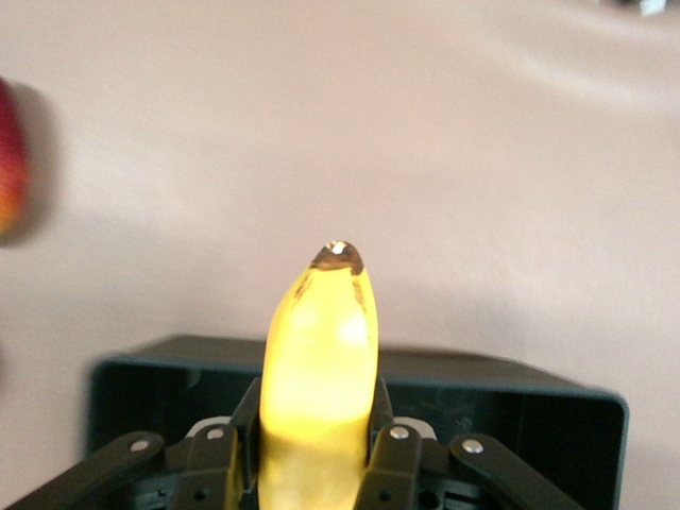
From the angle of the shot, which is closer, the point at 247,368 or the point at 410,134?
the point at 247,368

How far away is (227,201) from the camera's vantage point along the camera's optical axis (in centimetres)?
32.2

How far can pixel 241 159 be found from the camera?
323 millimetres

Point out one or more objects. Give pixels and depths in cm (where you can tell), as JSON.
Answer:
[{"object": "tray wall", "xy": [498, 372]}, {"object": "banana", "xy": [319, 383], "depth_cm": 12.2}]

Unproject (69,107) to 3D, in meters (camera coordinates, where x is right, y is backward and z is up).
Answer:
(-0.208, -0.310, 0.115)

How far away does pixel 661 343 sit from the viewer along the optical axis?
1.168 feet

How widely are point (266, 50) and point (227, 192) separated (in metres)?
0.116

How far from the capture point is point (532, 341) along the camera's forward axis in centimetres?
34.7

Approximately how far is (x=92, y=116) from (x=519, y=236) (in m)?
0.351

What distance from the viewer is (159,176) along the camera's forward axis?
1.041ft

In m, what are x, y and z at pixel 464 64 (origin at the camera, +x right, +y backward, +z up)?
(0.100, -0.336, 0.160)

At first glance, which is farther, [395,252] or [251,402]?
[395,252]

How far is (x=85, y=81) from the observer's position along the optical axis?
310 mm

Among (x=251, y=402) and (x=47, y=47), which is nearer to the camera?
(x=251, y=402)

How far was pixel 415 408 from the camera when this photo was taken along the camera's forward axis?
0.335 metres

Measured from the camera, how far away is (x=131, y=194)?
0.316m

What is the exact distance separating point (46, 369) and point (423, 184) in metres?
0.329

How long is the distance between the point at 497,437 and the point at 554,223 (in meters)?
0.185
